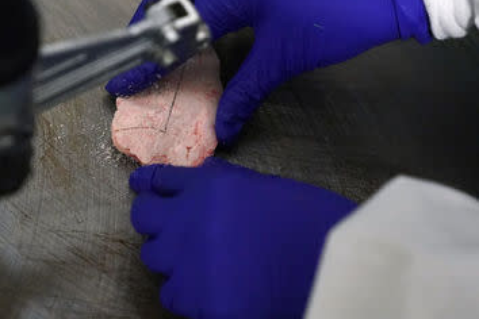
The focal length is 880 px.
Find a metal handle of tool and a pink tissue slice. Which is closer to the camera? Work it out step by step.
Metal handle of tool: at (119, 50), depth ≈ 45.0 cm
Pink tissue slice: at (172, 115), depth ≈ 60.6 cm
Comparison: 45.0 < 60.6
Closer to the camera: metal handle of tool
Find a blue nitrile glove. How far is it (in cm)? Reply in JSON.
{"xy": [233, 242], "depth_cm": 51.2}
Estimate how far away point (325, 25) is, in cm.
59.0
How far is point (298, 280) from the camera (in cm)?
50.5
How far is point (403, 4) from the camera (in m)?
0.589
